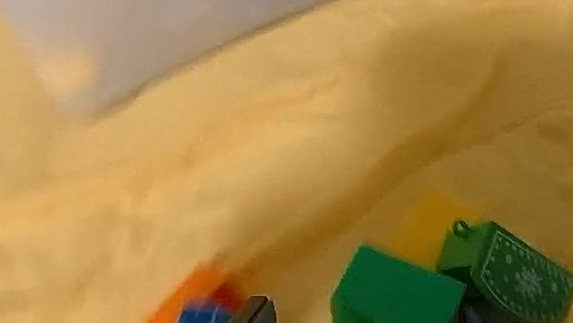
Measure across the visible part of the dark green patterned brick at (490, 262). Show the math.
Physical size ≈ 4.1 cm
Opposite edges: (448, 234), (568, 314)
Size in pixels = √((568 − 448)² + (314 − 234)²) = 144 px
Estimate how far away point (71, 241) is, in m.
0.208
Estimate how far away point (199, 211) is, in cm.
21.4
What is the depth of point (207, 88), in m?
0.260
